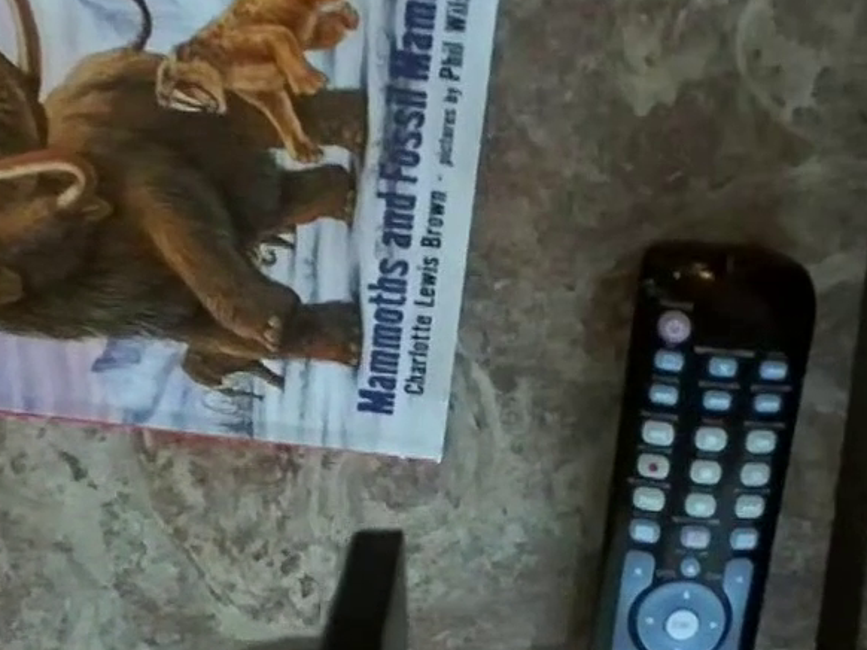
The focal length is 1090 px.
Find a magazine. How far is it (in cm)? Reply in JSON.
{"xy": [33, 130], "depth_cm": 28.8}
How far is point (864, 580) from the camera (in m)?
0.320
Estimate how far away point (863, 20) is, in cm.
28.8
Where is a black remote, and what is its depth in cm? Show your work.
Location: (727, 298)
Edge pixels: (609, 520), (771, 545)
Span in pixels = sqrt((771 - 609)^2 + (545 - 520)^2) = 164 px
Real span ≈ 4.6 cm
Distance from the camera = focal length * real span / span in pixels = 1090 * 4.6 / 164 = 30.6 cm
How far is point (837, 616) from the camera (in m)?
0.336
